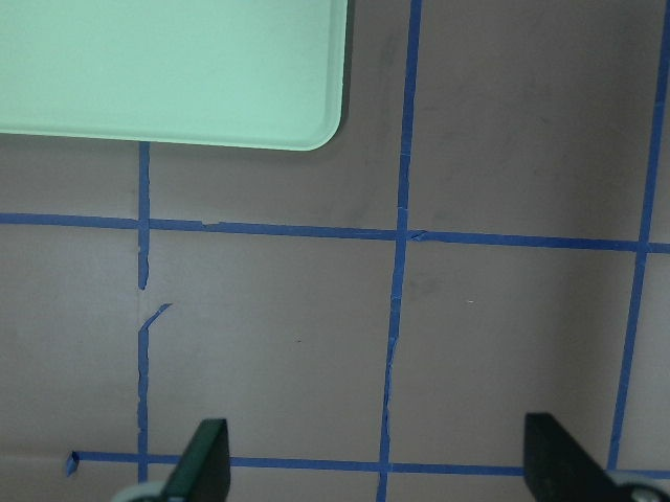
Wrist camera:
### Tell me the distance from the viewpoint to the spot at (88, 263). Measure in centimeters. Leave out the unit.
45.9

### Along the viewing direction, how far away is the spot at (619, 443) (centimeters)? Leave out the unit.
49.1

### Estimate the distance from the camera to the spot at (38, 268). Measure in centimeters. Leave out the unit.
45.8

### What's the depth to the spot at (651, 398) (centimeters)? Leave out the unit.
48.7

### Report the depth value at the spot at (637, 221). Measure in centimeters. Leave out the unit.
46.6

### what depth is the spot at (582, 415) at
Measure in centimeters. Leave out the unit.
48.7

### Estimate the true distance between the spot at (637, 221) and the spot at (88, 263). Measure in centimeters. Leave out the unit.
52.5

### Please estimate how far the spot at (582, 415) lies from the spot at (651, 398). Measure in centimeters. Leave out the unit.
7.2

